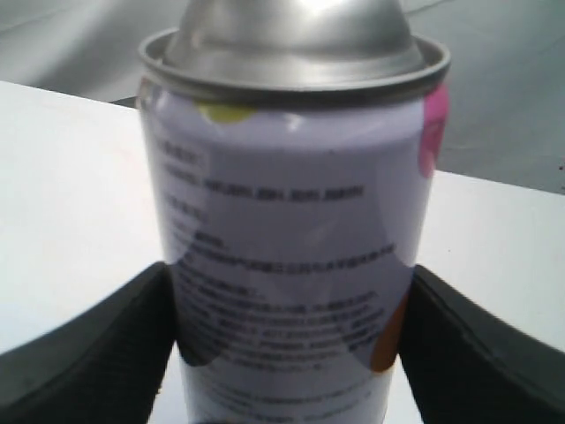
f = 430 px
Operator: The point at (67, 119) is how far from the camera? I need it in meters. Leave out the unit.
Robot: 0.534
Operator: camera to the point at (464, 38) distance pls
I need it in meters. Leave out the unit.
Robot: 0.653
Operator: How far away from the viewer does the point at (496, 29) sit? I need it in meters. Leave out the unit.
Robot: 0.637
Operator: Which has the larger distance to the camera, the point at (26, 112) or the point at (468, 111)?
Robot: point at (468, 111)
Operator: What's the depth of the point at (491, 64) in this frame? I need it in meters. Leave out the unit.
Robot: 0.665
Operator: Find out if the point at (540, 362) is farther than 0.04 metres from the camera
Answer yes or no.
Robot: Yes.
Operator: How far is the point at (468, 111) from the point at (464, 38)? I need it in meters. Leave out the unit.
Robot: 0.118
